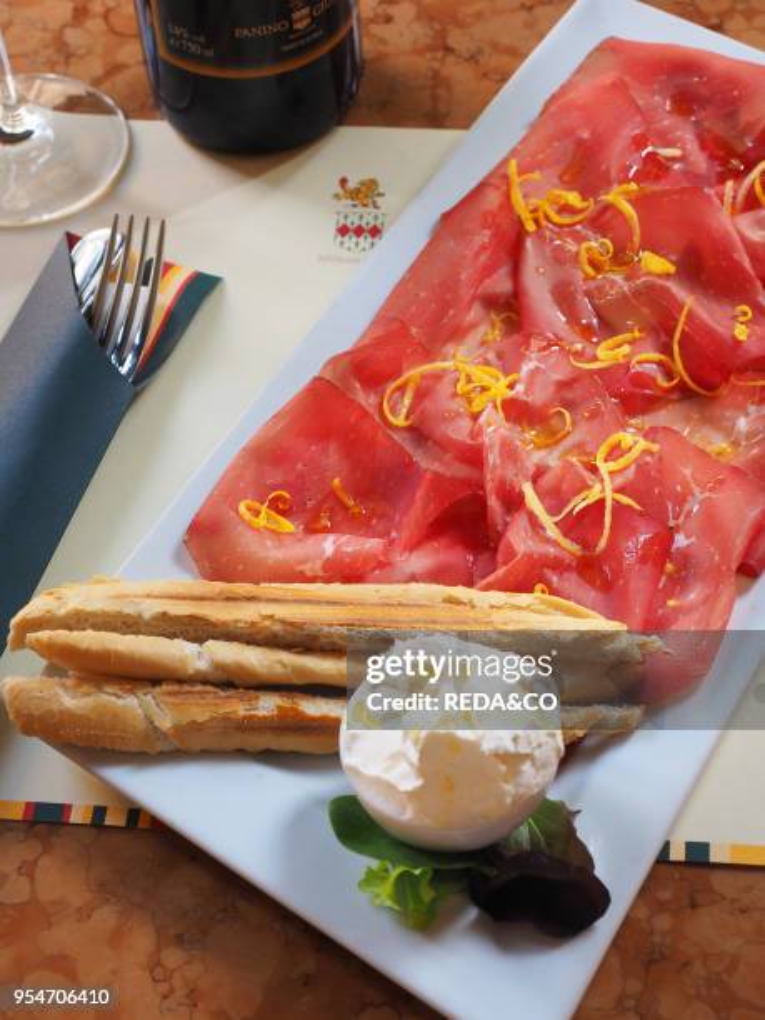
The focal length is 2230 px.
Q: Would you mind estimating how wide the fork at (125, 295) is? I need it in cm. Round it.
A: 2 centimetres.
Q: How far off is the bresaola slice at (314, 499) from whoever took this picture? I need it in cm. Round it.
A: 73 centimetres.
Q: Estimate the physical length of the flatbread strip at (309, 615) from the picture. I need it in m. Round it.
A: 0.18 metres.
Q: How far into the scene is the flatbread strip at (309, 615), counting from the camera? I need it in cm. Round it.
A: 67 centimetres.
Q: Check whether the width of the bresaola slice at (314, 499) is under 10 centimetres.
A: Yep.
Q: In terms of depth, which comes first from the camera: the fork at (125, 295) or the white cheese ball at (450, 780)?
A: The white cheese ball.
